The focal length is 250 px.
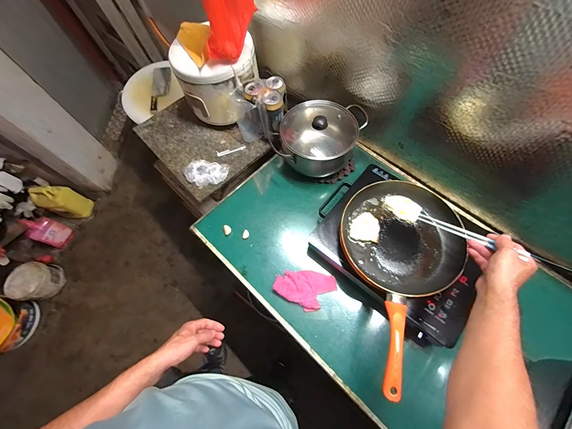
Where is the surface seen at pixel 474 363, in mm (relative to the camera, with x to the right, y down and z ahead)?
(257, 204, 339)

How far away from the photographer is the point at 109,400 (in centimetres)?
40.4

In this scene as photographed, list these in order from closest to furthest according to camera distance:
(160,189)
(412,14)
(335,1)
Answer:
1. (412,14)
2. (335,1)
3. (160,189)

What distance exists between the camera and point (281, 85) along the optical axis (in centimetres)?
77.1

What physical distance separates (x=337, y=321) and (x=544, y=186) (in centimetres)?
56.6

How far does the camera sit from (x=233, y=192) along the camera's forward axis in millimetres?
792

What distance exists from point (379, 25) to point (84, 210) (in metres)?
1.95

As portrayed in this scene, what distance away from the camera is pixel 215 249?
28.12 inches

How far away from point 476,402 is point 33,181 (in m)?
2.28

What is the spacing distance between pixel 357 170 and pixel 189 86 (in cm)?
59.1

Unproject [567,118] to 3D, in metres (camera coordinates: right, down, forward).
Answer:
(0.510, -0.173, 0.449)

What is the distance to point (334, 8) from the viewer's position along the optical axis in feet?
1.99

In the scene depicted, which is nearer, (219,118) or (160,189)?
(219,118)

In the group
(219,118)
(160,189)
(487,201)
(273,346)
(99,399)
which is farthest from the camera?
(160,189)

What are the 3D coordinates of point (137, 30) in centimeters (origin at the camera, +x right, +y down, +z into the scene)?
(-85.2, -105.8, 142.6)

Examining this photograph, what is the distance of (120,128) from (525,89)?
235.7 cm

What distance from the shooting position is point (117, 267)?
61.07 inches

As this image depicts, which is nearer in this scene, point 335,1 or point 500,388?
point 500,388

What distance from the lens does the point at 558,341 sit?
0.64 meters

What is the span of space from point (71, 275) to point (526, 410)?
2048 mm

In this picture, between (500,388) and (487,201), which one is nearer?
(500,388)

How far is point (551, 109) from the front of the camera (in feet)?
1.49

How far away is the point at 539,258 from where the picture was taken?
0.69 metres
